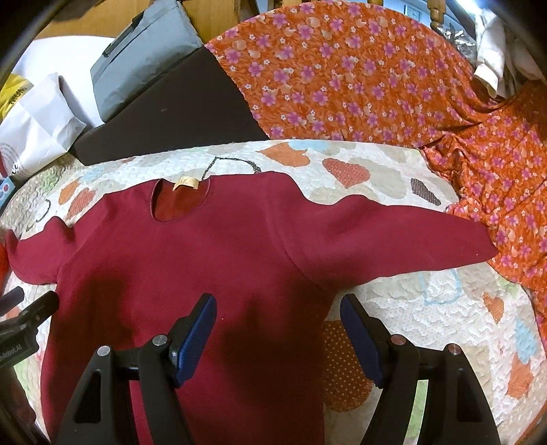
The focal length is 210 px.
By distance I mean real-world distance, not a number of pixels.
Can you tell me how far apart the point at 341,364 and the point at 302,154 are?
365 millimetres

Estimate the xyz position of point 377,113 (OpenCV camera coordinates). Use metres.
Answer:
(0.243, -0.307, 0.389)

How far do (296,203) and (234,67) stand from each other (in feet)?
1.109

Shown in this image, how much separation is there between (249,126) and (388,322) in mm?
461

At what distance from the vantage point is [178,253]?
0.224 m

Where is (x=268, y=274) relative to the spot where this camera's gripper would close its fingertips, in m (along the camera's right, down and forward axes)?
(-0.008, -0.005, 0.081)

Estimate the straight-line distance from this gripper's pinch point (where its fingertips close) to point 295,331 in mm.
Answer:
64

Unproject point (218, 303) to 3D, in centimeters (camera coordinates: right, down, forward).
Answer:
(-5.3, 5.7, 18.8)

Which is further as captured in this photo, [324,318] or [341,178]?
[341,178]

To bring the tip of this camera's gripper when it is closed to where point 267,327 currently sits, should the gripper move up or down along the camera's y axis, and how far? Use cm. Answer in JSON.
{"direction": "down", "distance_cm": 3.8}

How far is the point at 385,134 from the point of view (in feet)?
1.412

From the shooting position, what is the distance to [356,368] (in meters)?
0.160

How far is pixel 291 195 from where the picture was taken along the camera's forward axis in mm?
269

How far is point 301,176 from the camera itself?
33.9 centimetres

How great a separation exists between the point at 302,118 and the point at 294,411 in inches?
20.08

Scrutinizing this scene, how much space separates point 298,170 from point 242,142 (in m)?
0.193

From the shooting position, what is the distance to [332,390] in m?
0.148

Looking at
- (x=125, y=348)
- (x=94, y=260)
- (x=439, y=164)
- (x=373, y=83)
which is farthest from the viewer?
(x=439, y=164)

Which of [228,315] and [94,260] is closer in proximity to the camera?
[228,315]

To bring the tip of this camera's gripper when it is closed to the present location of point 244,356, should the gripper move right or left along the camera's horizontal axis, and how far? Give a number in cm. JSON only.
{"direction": "left", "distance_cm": 2.7}

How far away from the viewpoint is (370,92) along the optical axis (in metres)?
0.350

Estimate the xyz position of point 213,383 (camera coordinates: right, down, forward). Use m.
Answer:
(-0.052, 0.119, 0.143)

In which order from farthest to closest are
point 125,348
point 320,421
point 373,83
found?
point 373,83 → point 125,348 → point 320,421

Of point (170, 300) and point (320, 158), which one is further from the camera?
point (320, 158)

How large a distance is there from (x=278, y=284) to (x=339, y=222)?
0.383ft

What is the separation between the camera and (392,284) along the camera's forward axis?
22.4cm

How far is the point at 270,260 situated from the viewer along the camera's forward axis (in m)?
0.220
